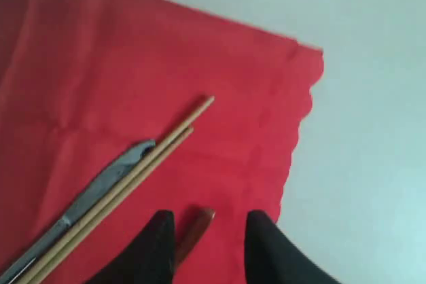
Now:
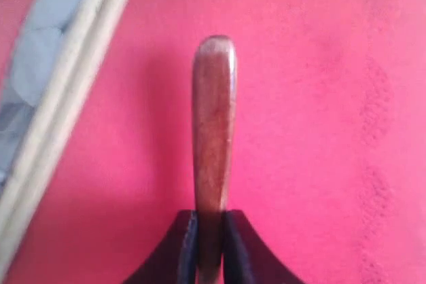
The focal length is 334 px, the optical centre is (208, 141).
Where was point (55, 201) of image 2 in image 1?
[89, 245]
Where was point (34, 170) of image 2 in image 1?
[86, 228]
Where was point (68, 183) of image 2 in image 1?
[98, 238]
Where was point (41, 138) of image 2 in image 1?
[95, 215]
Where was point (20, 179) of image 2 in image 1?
[77, 230]
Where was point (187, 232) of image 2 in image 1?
on the gripper
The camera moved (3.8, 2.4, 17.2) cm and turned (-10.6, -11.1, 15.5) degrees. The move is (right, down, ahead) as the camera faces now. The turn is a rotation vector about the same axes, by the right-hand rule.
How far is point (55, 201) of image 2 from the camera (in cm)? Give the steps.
In image 1: (89, 245)
Lens distortion: small
With the camera's turn undone = (89, 245) rotated by (10.6, 11.1, -15.5) degrees = (182, 195)
Shift in x = 182 - 55 = 127 px
Pixels from centre = 182 - 208 = -26 px
Depth = (focal length × move right - pixels from centre × move ahead) / shift = (334 × 3.8 - (-26) × 17.2) / 127 = (1269.2 - (-447.2)) / 127 = 1716.4 / 127 = 13.5 cm
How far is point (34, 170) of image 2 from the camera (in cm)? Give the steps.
In image 1: (86, 228)
Lens distortion: small
With the camera's turn undone = (86, 228) rotated by (10.6, 11.1, -15.5) degrees = (175, 181)
Shift in x = 175 - 34 = 141 px
Pixels from centre = 175 - 208 = -33 px
Depth = (focal length × move right - pixels from centre × move ahead) / shift = (334 × 3.8 - (-33) × 17.2) / 141 = (1269.2 - (-567.6)) / 141 = 1836.8 / 141 = 13.0 cm
